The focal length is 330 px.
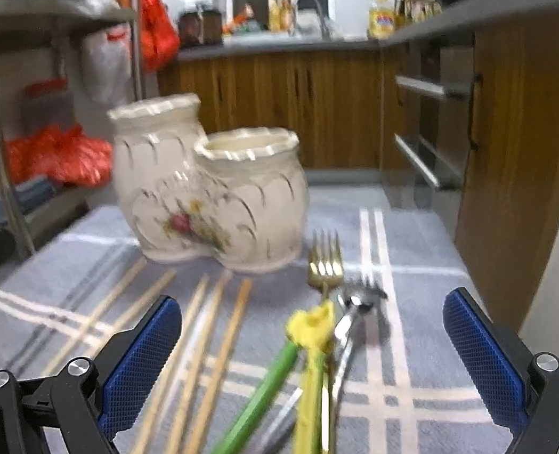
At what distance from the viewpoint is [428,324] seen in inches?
7.38

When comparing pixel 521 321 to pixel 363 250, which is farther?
pixel 521 321

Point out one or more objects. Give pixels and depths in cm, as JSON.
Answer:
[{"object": "gold fork", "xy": [324, 266], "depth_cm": 25.6}, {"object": "blurred plastic utensils", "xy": [307, 391], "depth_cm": 13.5}, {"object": "silver fork", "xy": [356, 305], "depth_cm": 19.3}, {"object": "holder", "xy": [211, 194], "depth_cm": 23.0}]

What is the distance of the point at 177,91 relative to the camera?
5.245 feet

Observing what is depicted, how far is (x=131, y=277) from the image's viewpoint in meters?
0.26

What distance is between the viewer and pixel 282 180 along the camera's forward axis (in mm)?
230

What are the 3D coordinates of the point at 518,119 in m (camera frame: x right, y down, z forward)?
(0.343, -0.152, 0.363)

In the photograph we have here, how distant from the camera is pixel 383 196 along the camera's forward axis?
5.209 feet

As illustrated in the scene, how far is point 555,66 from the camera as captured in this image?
0.25 m

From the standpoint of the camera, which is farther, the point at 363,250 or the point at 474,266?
the point at 474,266

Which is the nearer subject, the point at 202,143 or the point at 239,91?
the point at 202,143

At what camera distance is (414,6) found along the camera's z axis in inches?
57.10

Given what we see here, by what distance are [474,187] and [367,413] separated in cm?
54.5

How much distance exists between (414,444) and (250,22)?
2.36 meters

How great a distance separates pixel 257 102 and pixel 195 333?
154.8cm

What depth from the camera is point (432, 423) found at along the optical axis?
12.6 cm

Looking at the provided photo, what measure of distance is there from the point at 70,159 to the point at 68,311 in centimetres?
56.9

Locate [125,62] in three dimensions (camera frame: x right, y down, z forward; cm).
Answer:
(-58.0, -58.3, 99.5)
